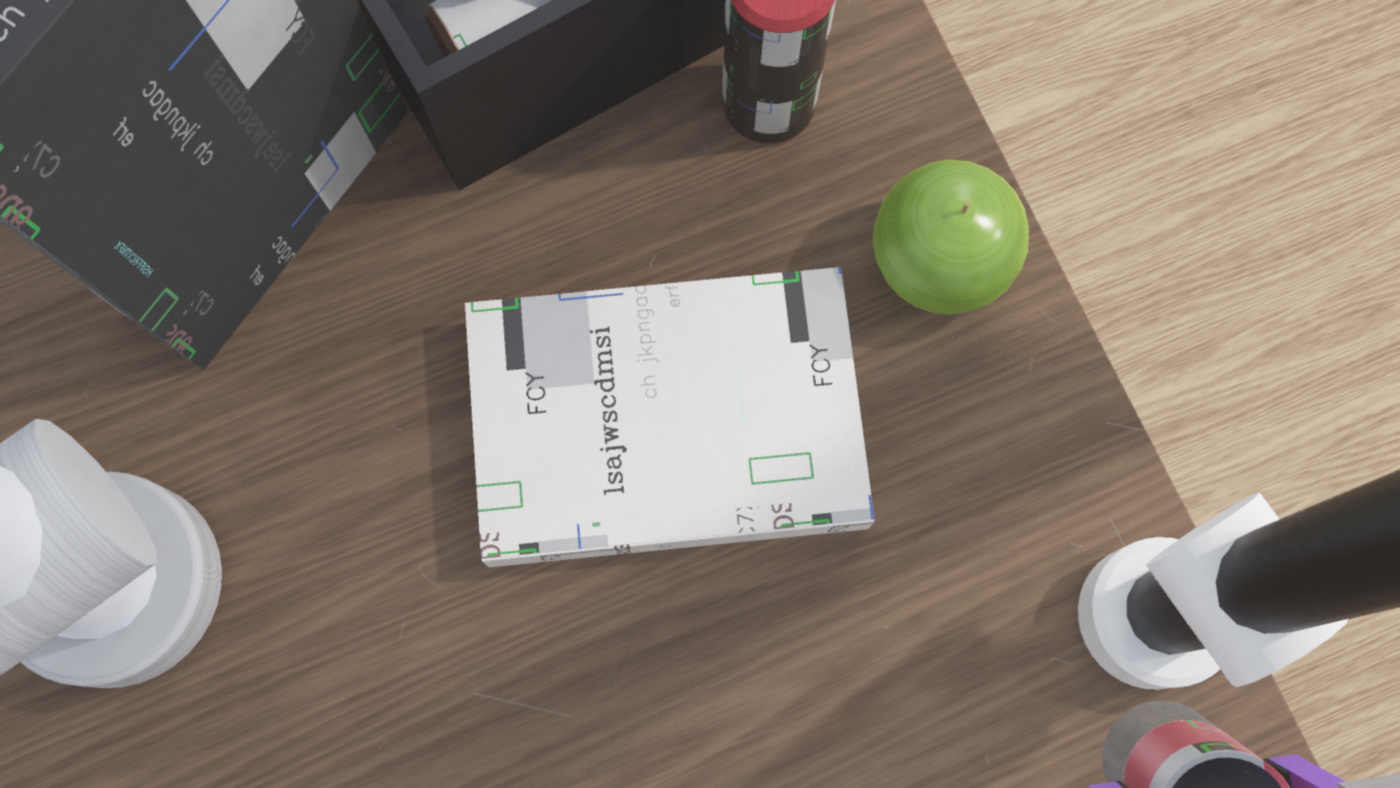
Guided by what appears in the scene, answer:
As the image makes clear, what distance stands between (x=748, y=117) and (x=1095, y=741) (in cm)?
37.1

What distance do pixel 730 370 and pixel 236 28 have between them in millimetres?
288

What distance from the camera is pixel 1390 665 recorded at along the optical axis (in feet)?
5.391

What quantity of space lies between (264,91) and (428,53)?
16.7 cm

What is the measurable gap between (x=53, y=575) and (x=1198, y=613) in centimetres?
47.5

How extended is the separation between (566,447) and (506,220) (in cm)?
14.2

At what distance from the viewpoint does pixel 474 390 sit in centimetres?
72.3

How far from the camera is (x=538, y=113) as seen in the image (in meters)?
0.747

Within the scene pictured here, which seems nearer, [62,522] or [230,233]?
[62,522]

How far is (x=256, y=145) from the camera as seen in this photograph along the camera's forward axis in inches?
26.20

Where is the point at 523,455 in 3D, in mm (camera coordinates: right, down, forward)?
(-90, 31, 715)

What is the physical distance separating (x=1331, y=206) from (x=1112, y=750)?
1.597 m

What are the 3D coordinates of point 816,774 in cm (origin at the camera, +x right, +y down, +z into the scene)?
(5.8, 19.1, 70.2)

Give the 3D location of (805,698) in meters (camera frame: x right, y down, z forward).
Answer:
(0.054, 0.155, 0.711)

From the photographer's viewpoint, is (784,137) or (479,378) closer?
(479,378)

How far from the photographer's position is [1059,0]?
1.853 meters

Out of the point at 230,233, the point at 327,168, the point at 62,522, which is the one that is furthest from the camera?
the point at 327,168

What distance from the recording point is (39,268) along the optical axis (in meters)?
0.766

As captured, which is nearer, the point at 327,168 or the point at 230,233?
the point at 230,233

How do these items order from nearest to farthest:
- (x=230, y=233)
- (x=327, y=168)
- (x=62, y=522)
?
(x=62, y=522)
(x=230, y=233)
(x=327, y=168)

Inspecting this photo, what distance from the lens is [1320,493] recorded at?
169.3 centimetres

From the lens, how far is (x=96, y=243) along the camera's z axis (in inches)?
23.50

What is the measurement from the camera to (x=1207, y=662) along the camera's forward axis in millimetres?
682
